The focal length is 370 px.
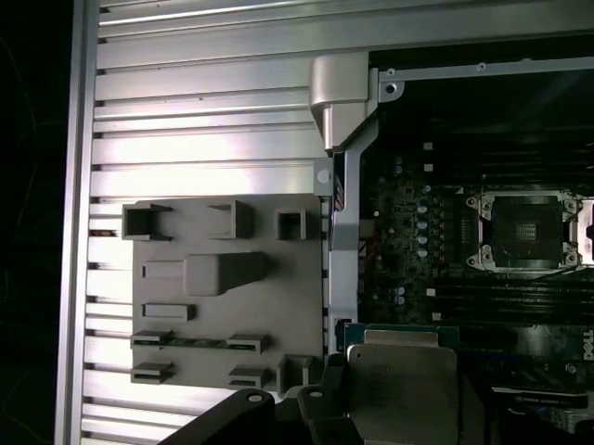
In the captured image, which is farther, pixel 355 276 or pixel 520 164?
pixel 520 164

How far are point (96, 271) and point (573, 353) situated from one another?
47.3 cm

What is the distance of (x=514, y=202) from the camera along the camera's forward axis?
12.58 inches

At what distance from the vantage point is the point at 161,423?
1.266 feet

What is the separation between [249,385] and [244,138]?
0.247 metres

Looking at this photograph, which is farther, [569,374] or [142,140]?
[142,140]

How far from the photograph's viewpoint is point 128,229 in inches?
14.44

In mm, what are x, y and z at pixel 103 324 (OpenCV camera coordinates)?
(-213, 106, 406)

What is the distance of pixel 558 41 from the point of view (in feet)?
0.630

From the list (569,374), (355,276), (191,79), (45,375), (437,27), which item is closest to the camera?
(355,276)

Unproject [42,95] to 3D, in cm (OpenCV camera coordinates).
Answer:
(-82.4, -43.9, 118.5)

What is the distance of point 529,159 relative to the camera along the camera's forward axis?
0.318 meters

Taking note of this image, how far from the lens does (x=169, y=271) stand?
1.237ft

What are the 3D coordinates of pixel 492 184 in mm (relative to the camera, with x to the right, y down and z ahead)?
(174, -40, 323)

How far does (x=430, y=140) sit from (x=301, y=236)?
0.143 metres

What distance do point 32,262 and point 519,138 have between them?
4.904ft

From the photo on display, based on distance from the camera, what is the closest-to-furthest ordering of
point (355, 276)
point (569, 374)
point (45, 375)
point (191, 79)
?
point (355, 276), point (569, 374), point (191, 79), point (45, 375)

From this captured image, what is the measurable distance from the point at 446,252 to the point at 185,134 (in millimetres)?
292

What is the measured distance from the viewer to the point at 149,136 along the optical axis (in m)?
0.408

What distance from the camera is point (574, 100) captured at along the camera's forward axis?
25.3 centimetres

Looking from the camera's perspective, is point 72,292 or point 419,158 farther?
point 72,292

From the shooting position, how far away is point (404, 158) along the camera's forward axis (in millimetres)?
336

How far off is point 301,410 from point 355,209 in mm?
149
